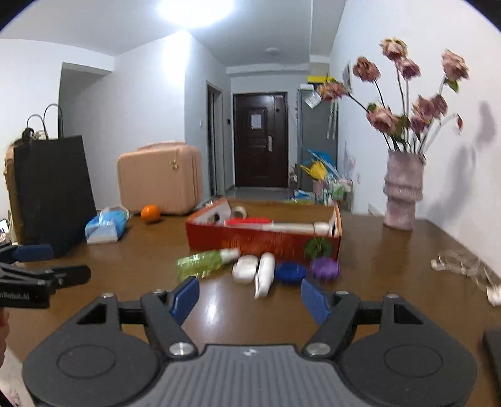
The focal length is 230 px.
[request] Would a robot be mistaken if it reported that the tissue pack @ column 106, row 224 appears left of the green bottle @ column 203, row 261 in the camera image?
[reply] no
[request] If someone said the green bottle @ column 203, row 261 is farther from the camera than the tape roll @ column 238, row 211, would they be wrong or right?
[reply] wrong
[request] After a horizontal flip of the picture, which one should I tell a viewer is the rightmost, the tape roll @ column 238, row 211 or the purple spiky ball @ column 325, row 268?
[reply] the tape roll
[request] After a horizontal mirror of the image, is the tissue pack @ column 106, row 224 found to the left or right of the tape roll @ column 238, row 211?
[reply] right
